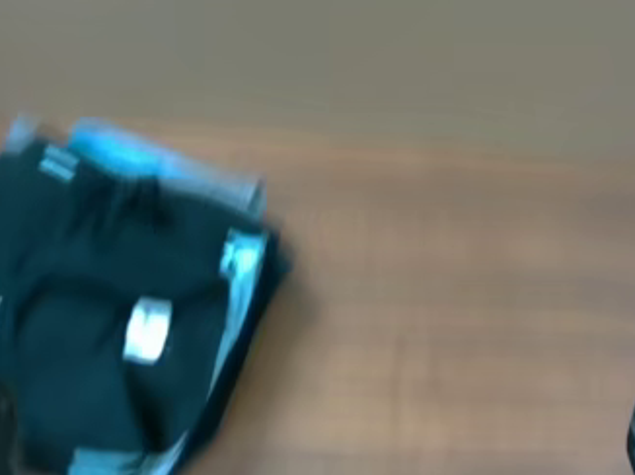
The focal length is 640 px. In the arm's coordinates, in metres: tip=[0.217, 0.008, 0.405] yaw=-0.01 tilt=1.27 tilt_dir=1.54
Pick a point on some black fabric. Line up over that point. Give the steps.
Black fabric: at (84, 244)
Where the gripper would land: below the picture
Offset right in the picture ≈ -0.152 m
Offset up in the picture ≈ 0.240 m
Picture right, in the arm's axes = (cos(yaw), sin(yaw)) = (cos(-0.01), sin(-0.01)) = (1.000, -0.010)
Picture up, in the arm's axes = (-sin(yaw), cos(yaw)) = (0.010, 1.000)
Move = offset right · picture right + offset up · picture up = -0.152 · (1.000, -0.010) + 0.240 · (0.010, 1.000) = (-0.150, 0.242) m
New position = tip + move = (0.217, 0.008) + (-0.150, 0.242) = (0.067, 0.250) m
Distance to move = √((-0.150)² + 0.242²) = 0.285 m
Lined up already (within 0.02 m)? 0.285 ≥ 0.02, so no
